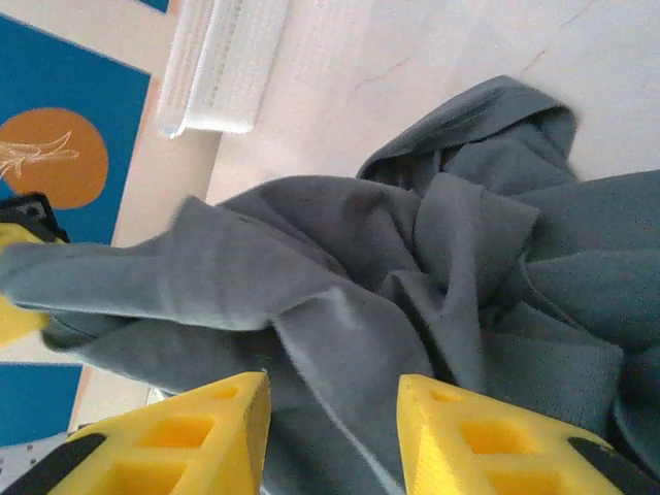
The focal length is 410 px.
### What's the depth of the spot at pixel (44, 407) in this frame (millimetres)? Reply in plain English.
Relative to the camera, the spot at pixel (44, 407) sits at a depth of 705 millimetres.

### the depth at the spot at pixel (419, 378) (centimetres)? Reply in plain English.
Relative to the camera, the spot at pixel (419, 378) sits at a depth of 8.6 centimetres.

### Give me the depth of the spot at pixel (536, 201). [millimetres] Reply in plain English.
From the viewpoint of this photo, the spot at pixel (536, 201) is 193 millimetres away.

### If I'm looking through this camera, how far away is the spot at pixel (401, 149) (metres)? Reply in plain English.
The spot at pixel (401, 149) lies at roughly 0.272 metres from the camera.

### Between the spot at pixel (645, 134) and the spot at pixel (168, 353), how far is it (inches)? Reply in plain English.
Straight-line distance, the spot at pixel (168, 353) to the spot at pixel (645, 134): 9.1 inches.

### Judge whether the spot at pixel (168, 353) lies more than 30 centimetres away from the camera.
No.

